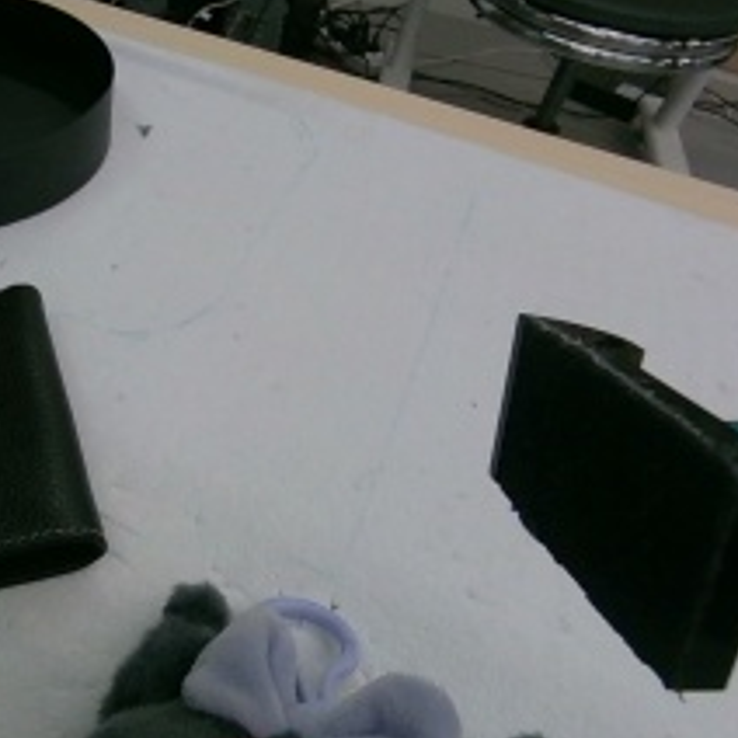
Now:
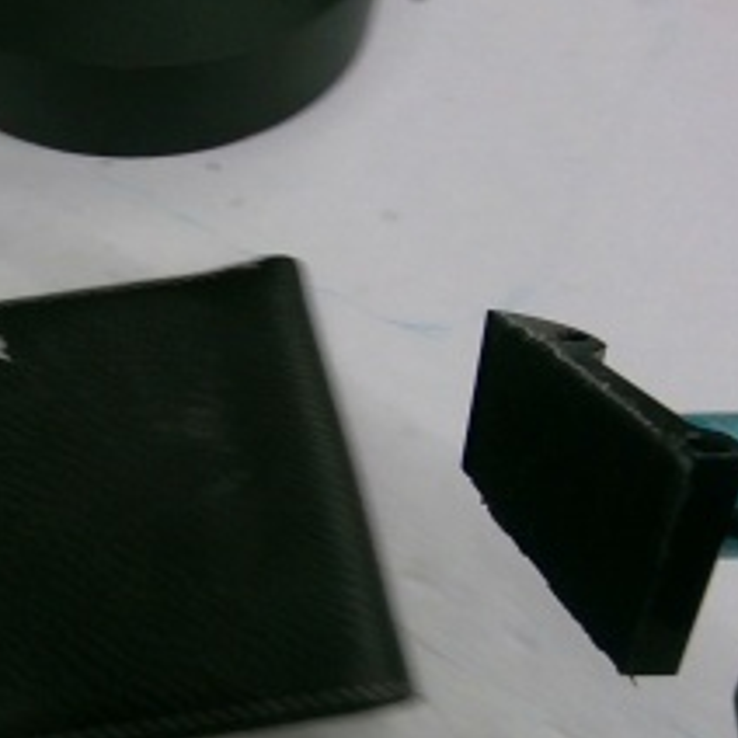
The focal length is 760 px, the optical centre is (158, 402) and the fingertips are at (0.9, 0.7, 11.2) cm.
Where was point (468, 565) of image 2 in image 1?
[156, 476]
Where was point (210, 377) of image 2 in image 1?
out of view
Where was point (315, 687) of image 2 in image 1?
[30, 530]
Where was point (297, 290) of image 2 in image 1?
[35, 305]
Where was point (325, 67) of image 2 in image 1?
[73, 172]
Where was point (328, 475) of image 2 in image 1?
[46, 410]
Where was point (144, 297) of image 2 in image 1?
out of view
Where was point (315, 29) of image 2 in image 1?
[62, 136]
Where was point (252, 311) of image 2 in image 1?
out of view
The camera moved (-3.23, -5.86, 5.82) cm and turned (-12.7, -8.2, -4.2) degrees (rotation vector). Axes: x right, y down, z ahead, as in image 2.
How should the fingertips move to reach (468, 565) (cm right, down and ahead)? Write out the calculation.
In image 1: (156, 476)
Lens distortion: small
Without the rotation = (156, 476) rotated by (12.7, 8.2, 4.2) degrees = (267, 310)
Disparity in y = 310 − 565 = -255 px
Pixels from centre = 310 − 402 = -92 px
Depth = (focal length × move down − pixels from centre × move ahead) ÷ disparity = (760 × (-5.86) − (-92) × 5.82) ÷ (-255) = (-4453.6 − (-535.44)) ÷ (-255) = -3918.16 ÷ (-255) = 15.4 cm
Right of the camera = (x − centre x) × depth ÷ focal length = (468 − 158) × 15.4 ÷ 760 = 6.3 cm
Down from the camera = (y − centre y) × depth ÷ focal length = (565 − 402) × 15.4 ÷ 760 = 3.3 cm
From the fingertips = (right, down, depth) − fingertips = (6.3, 3.3, 15.4) − (0.9, 0.7, 11.2) = (5.4, 2.6, 4.2) cm
Between the fingers? no
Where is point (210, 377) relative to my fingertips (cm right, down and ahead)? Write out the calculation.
In image 1: out of view, so can't triangulate
Estimated depth ≈ 15.7 cm
Right of the camera = (x − centre x) × depth ÷ focal length = (210 − 158) × 15.7 ÷ 760 = 1.1 cm
Down from the camera = (y − centre y) × depth ÷ focal length = (377 − 402) × 15.7 ÷ 760 = -0.5 cm
From the fingertips = (right, down, depth) − fingertips = (1.1, -0.5, 15.7) − (0.9, 0.7, 11.2) = (0.2, -1.2, 4.5) cm
Between the fingers? no
